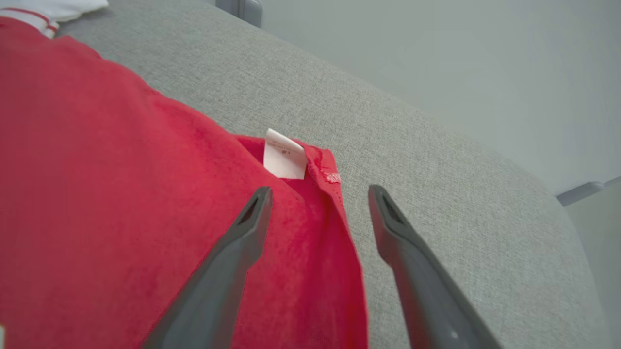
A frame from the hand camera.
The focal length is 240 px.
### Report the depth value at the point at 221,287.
Depth: 6.4 centimeters.

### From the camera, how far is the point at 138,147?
It's 12.1 centimeters away.

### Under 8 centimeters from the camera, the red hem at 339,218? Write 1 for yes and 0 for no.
0

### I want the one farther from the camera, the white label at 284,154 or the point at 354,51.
The point at 354,51 is the farther one.

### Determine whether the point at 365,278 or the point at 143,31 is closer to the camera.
The point at 365,278, I think.

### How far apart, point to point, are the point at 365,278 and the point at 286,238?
approx 5.2 centimeters

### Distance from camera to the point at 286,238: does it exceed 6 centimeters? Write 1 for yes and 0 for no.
1

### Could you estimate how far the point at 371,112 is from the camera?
22.4 centimeters.

